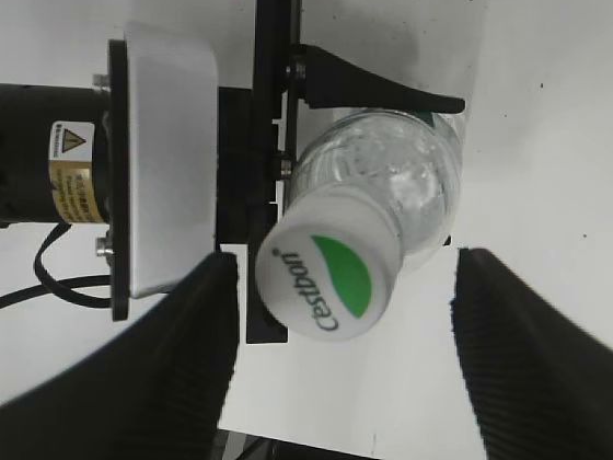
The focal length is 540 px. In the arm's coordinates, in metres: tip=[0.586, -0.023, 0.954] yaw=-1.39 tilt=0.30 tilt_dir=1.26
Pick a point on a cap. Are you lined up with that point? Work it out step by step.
Cap: at (327, 274)
Going straight down, the gripper lands at: (348, 289)
Error right in the picture: about -0.003 m
Error up in the picture: about 0.005 m
Picture right, in the arm's axes = (cos(yaw), sin(yaw)) = (cos(-1.39), sin(-1.39)) = (0.180, -0.984)
Picture up, in the arm's axes = (-sin(yaw), cos(yaw)) = (0.984, 0.180)
Move = error right * picture right + error up * picture up = -0.003 * (0.180, -0.984) + 0.005 * (0.984, 0.180) = (0.004, 0.004) m
Goal = tip + move = (0.586, -0.023) + (0.004, 0.004) = (0.590, -0.019) m
Distance to move = sqrt(0.004^2 + 0.004^2) = 0.006 m
Lined up (within 0.02 m)? 0.006 < 0.02, so yes
